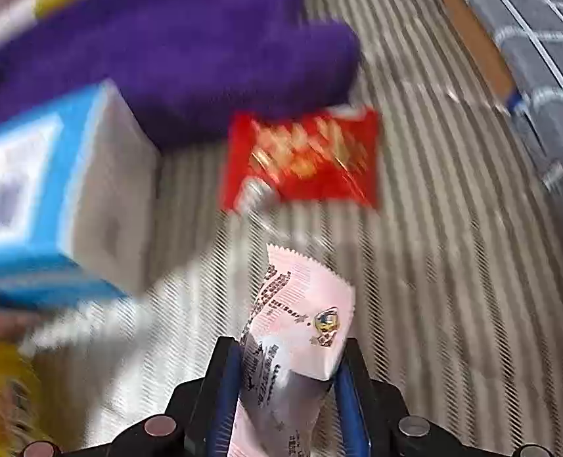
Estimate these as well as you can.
Relative to the camera, point [491, 394] sits at a depth of 0.124 m.
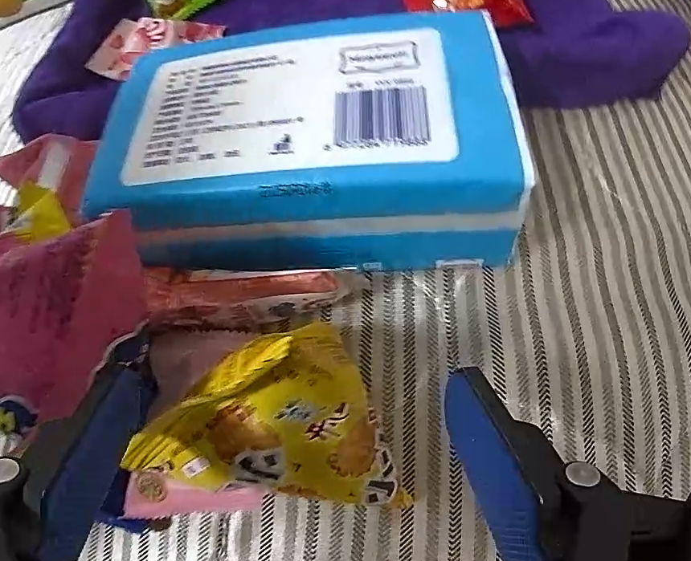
Relative to the camera, point [100, 497] sits at a depth of 0.082 m.
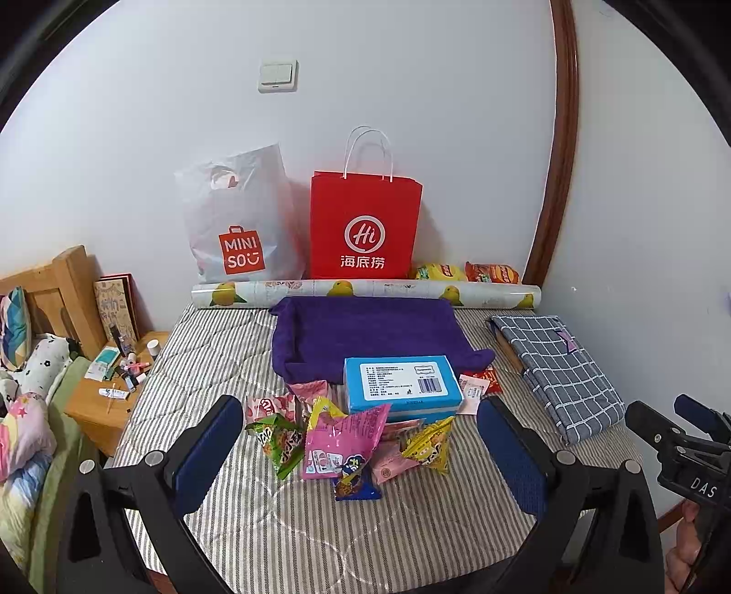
Relative to the camera, point [296, 245] sits at a depth of 0.590 m.
